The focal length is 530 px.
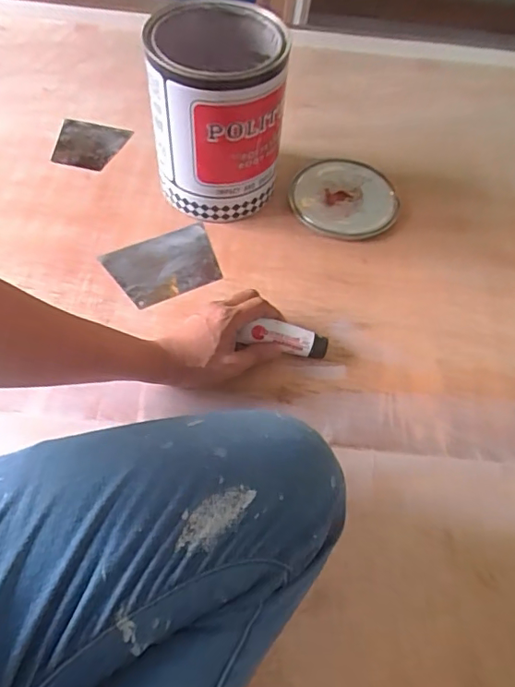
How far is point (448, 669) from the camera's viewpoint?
0.44 metres

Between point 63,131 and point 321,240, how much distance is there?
1.387 feet

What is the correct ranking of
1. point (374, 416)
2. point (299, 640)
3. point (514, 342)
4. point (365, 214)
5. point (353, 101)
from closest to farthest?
1. point (299, 640)
2. point (374, 416)
3. point (514, 342)
4. point (365, 214)
5. point (353, 101)

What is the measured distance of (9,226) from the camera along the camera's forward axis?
0.67m

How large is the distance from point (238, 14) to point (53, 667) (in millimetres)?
648

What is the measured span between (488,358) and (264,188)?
1.145 feet

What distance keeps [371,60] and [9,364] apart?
0.83 m

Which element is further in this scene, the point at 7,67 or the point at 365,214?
the point at 7,67

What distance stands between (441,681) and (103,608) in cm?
30.1

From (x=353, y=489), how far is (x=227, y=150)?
0.40m

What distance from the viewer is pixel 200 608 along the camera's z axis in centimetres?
33.3

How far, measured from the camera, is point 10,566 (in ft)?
1.05

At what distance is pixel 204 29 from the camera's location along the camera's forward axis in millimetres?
614

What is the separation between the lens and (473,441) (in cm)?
55.4

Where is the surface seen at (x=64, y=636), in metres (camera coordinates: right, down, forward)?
(-0.114, 0.173, 0.310)

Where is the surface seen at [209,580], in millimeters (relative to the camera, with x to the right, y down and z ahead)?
(-30, 148, 329)

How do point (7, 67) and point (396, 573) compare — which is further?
point (7, 67)

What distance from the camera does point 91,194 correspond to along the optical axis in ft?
2.37

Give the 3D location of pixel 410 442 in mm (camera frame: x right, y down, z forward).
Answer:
(160, 104, 551)

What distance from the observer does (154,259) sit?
2.190 feet

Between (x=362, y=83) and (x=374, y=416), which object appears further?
(x=362, y=83)

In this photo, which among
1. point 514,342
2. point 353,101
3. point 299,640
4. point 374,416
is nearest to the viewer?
point 299,640

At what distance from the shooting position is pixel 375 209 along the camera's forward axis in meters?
0.71
